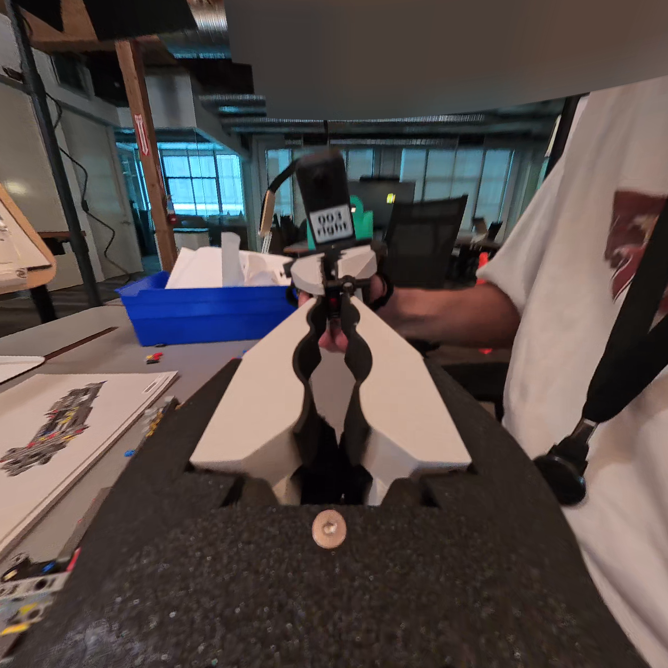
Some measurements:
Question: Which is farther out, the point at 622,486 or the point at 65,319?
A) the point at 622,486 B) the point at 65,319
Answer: B) the point at 65,319

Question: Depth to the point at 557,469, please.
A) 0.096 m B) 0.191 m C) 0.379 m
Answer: B) 0.191 m

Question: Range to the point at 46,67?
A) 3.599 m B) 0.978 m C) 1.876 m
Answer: A) 3.599 m

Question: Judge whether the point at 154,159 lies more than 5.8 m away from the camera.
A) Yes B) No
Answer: B) No

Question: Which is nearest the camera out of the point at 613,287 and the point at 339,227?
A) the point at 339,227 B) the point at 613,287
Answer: B) the point at 613,287

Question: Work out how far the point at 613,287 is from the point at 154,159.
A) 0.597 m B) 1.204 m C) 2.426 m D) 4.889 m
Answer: D) 4.889 m

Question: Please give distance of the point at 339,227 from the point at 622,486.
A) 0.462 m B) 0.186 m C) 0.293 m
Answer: C) 0.293 m

